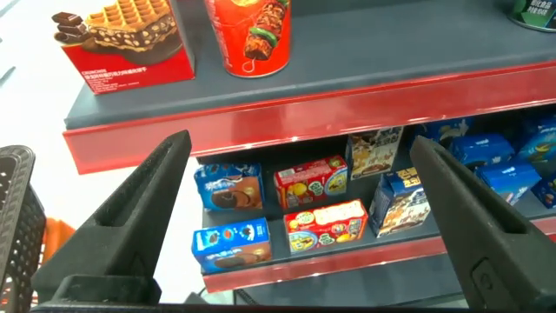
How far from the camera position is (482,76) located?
26.0 cm

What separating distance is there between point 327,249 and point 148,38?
1.577 feet

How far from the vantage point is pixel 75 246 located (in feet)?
0.24

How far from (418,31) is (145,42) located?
0.28 m

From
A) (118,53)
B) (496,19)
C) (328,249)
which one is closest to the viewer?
(118,53)

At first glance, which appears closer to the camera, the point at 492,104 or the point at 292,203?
the point at 492,104

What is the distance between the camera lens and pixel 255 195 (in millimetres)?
607

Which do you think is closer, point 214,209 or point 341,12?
point 341,12

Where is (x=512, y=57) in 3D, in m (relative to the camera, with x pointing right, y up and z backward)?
(0.223, 0.096, -0.267)

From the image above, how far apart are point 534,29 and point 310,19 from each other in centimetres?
23.8

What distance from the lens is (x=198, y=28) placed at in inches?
13.20

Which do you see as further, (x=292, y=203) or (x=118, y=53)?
(x=292, y=203)

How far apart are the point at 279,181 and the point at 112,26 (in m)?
0.41

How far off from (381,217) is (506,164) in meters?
0.25

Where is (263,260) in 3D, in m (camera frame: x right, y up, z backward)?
(-0.028, -0.196, -0.548)

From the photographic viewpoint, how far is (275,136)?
10.32 inches

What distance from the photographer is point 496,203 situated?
0.09 metres

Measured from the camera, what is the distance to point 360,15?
0.34 m

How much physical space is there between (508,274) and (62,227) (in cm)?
42.5

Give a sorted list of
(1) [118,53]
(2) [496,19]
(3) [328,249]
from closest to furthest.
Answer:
(1) [118,53] < (2) [496,19] < (3) [328,249]

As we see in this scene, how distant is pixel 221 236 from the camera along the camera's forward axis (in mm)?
504

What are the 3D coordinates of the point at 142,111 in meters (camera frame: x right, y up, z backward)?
(-0.120, 0.042, -0.249)

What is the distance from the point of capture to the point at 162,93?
260mm
